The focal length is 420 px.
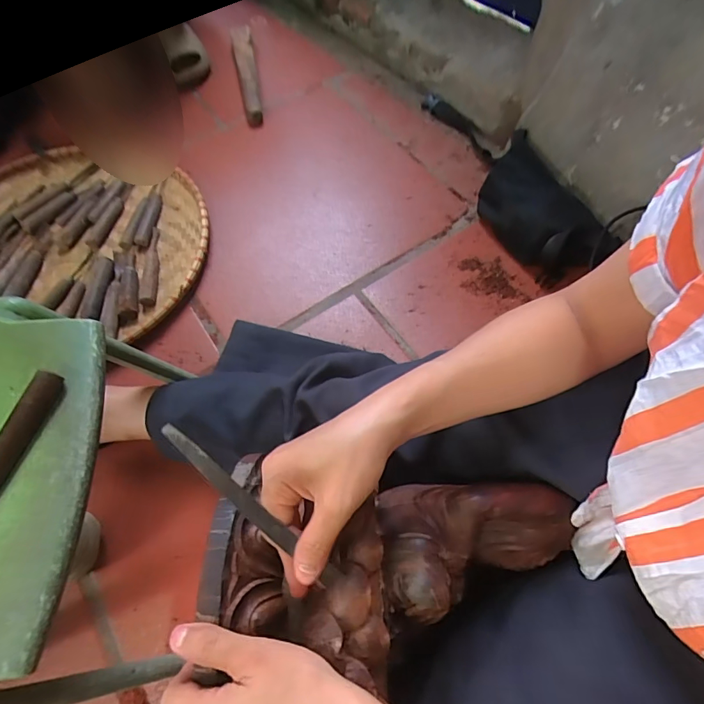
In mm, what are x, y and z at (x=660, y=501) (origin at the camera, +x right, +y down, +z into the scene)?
(196, 95, 269)

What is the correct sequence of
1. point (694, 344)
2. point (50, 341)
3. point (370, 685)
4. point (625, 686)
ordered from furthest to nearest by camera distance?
point (50, 341)
point (625, 686)
point (370, 685)
point (694, 344)

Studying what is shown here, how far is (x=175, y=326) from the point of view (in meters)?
0.655

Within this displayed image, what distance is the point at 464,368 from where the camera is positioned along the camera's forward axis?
313 mm

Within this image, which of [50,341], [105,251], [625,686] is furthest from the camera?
[105,251]

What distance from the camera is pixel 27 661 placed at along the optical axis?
0.867 ft

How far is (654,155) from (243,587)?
2.388ft

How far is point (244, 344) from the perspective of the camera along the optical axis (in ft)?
2.088

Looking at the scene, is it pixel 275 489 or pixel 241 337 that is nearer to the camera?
pixel 275 489

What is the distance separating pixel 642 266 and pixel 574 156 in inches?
20.21

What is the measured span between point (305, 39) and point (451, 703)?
114.7 centimetres

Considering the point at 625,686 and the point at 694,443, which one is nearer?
the point at 694,443

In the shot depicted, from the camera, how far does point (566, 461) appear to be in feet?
1.170

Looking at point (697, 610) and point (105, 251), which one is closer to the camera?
point (697, 610)

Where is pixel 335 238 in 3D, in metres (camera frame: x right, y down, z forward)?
(-0.028, -0.194, 0.727)

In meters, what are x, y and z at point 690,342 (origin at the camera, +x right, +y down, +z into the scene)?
(0.185, -0.005, 0.233)

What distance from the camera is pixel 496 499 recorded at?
1.161ft

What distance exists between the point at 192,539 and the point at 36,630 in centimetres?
26.1

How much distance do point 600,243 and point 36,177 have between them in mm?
966

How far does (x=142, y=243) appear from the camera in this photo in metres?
0.708

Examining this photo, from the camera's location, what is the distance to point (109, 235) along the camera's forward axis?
743 millimetres

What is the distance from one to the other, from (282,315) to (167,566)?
1.223ft

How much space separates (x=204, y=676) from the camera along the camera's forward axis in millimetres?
262
